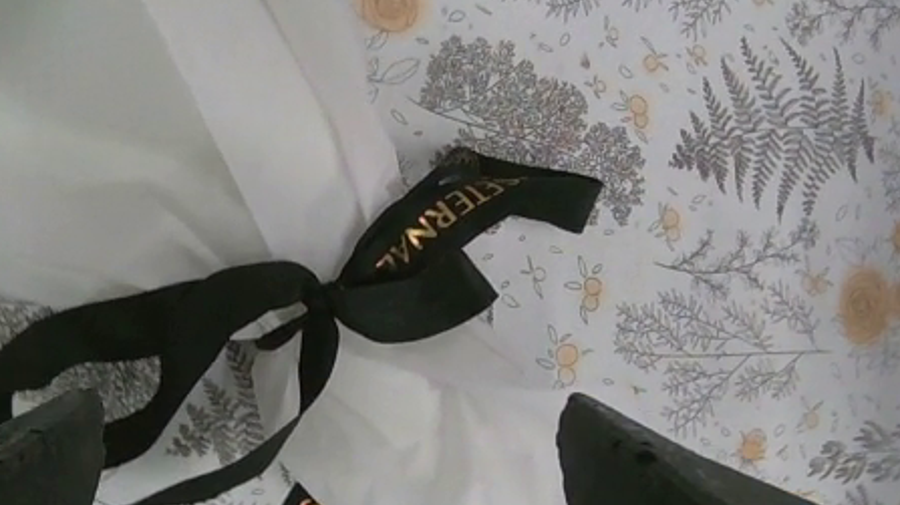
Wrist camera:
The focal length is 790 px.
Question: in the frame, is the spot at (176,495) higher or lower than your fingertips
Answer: Lower.

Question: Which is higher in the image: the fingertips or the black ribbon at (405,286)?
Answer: The black ribbon at (405,286).

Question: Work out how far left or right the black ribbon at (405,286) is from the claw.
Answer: Right: 0.026 meters.

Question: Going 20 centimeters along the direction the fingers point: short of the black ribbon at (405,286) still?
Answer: No.

